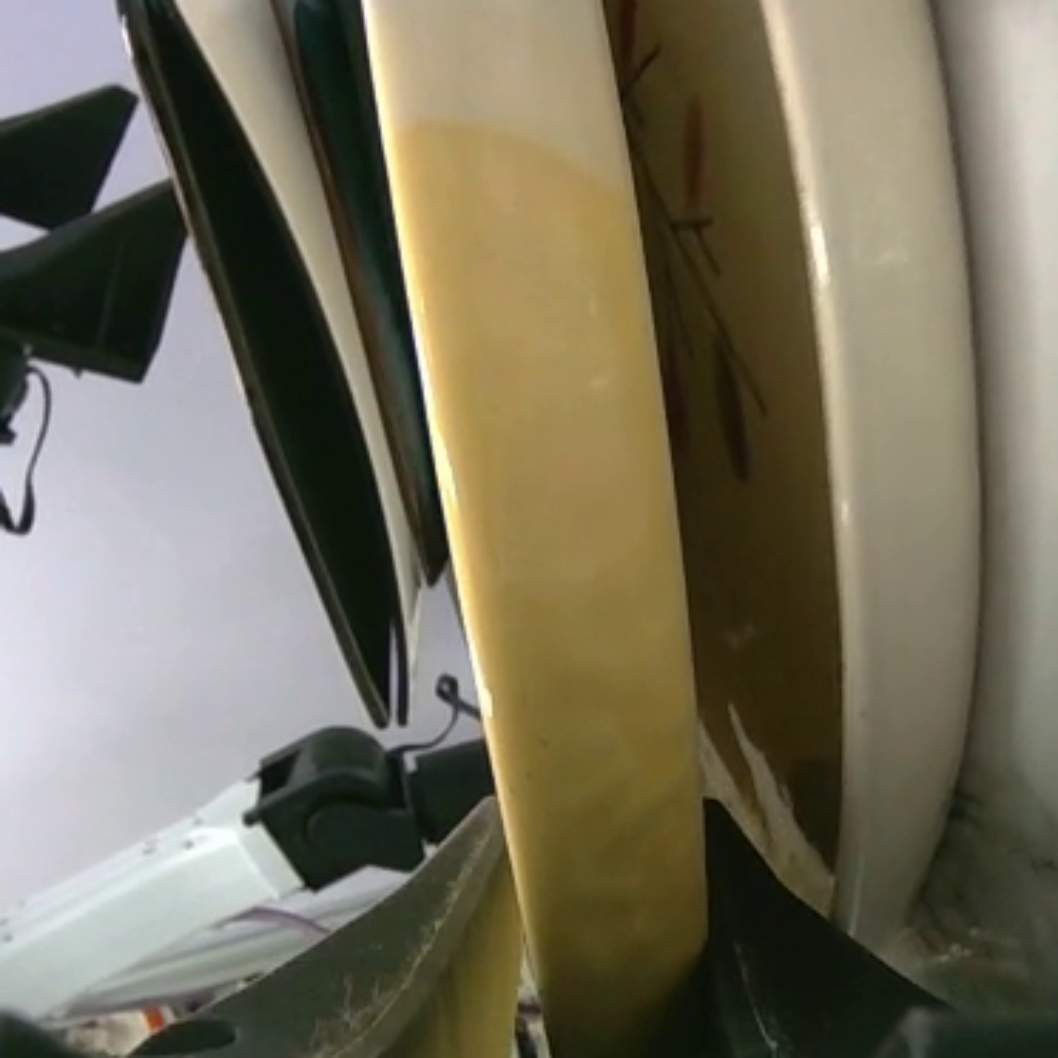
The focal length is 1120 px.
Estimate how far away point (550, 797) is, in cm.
8.9
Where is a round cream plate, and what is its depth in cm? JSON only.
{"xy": [510, 180], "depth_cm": 7.3}
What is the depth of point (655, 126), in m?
0.114
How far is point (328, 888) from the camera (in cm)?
69.1
